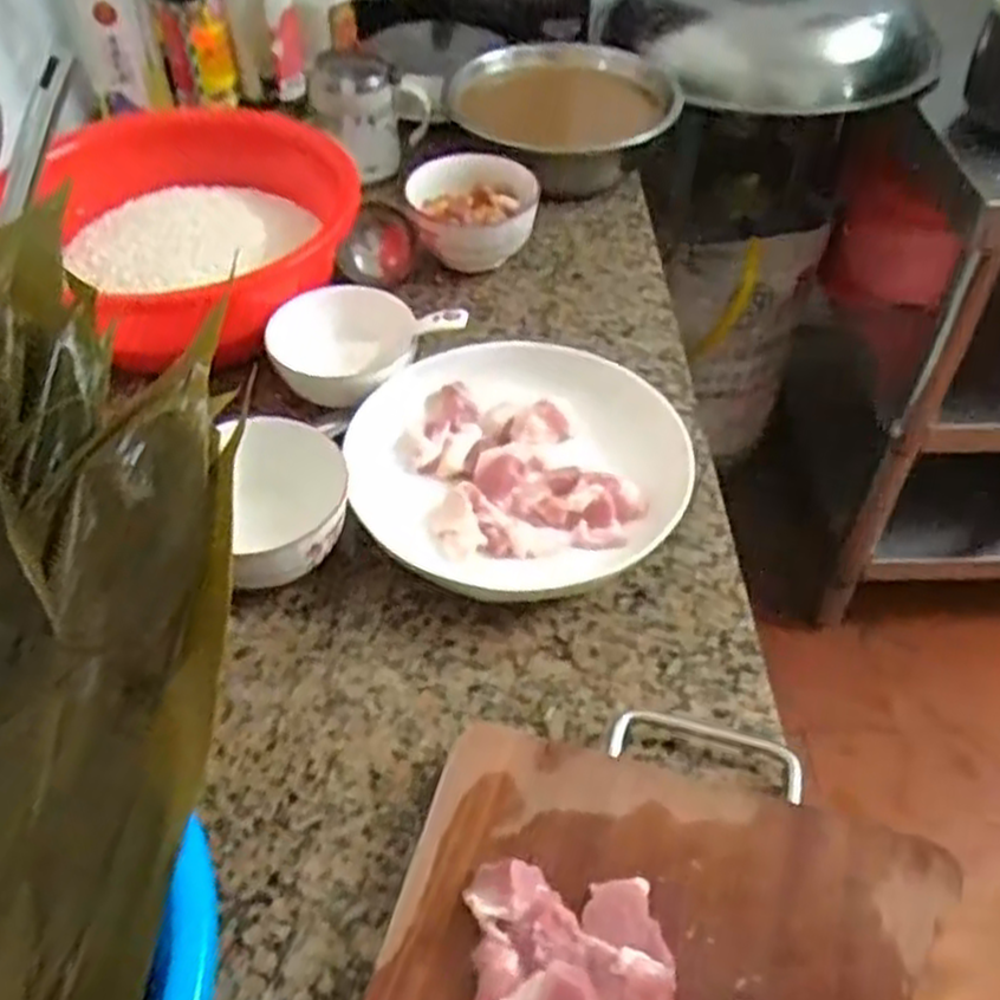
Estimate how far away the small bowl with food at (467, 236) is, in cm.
80.9
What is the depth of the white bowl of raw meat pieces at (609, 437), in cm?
63.3
